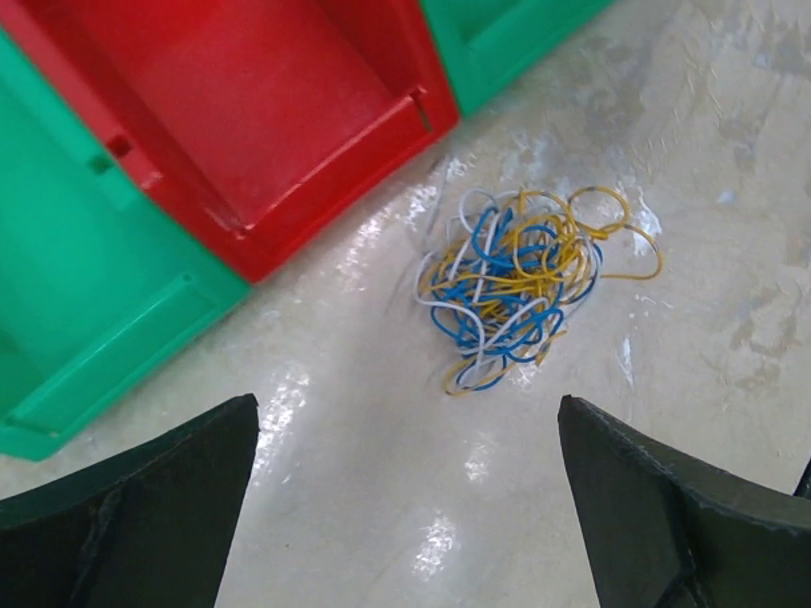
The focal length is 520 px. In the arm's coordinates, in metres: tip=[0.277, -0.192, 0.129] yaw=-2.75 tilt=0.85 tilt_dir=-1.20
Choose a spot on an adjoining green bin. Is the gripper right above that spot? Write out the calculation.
Adjoining green bin: at (108, 287)
Where the gripper would land: (410, 374)
Offset right in the picture ≈ -0.147 m
Offset up in the picture ≈ 0.042 m
Picture right, in the arm's axes = (cos(yaw), sin(yaw)) = (cos(-2.75), sin(-2.75)) = (-0.924, -0.382)
Picture up, in the arm's axes = (-sin(yaw), cos(yaw)) = (0.382, -0.924)
Move = offset right × picture right + offset up × picture up = -0.147 × (-0.924, -0.382) + 0.042 × (0.382, -0.924) = (0.152, 0.017) m
Target = tip + move = (0.277, -0.192) + (0.152, 0.017) = (0.429, -0.175) m
Length of the move = √(0.152² + 0.017²) = 0.153 m
Lined up (within 0.02 m)? 0.153 ≥ 0.02, so no
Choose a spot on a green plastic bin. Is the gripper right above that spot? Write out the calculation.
Green plastic bin: at (490, 40)
Where the gripper would land: (410, 374)
Offset right in the picture ≈ 0.033 m
Offset up in the picture ≈ 0.144 m
Picture right, in the arm's axes = (cos(yaw), sin(yaw)) = (cos(-2.75), sin(-2.75)) = (-0.924, -0.382)
Picture up, in the arm's axes = (-sin(yaw), cos(yaw)) = (0.382, -0.924)
Move = offset right × picture right + offset up × picture up = 0.033 × (-0.924, -0.382) + 0.144 × (0.382, -0.924) = (0.025, -0.146) m
Target = tip + move = (0.277, -0.192) + (0.025, -0.146) = (0.302, -0.338) m
Length of the move = √(0.025² + (-0.146)²) = 0.148 m
Lined up (within 0.02 m)? 0.148 ≥ 0.02, so no
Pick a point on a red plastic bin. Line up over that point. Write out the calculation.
Red plastic bin: at (254, 114)
Where the gripper would land: (410, 374)
Offset right in the picture ≈ -0.077 m
Offset up in the picture ≈ 0.128 m
Picture right, in the arm's axes = (cos(yaw), sin(yaw)) = (cos(-2.75), sin(-2.75)) = (-0.924, -0.382)
Picture up, in the arm's axes = (-sin(yaw), cos(yaw)) = (0.382, -0.924)
Move = offset right × picture right + offset up × picture up = -0.077 × (-0.924, -0.382) + 0.128 × (0.382, -0.924) = (0.120, -0.089) m
Target = tip + move = (0.277, -0.192) + (0.120, -0.089) = (0.397, -0.281) m
Length of the move = √(0.120² + (-0.089)²) = 0.149 m
Lined up before moving (within 0.02 m)? 0.149 ≥ 0.02, so no
